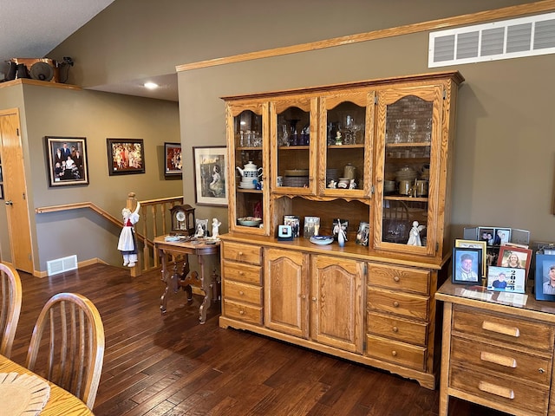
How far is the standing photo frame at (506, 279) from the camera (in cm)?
218.6
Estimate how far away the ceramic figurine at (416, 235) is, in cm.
263.3
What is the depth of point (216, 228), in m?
3.889
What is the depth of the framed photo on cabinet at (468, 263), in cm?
231.1
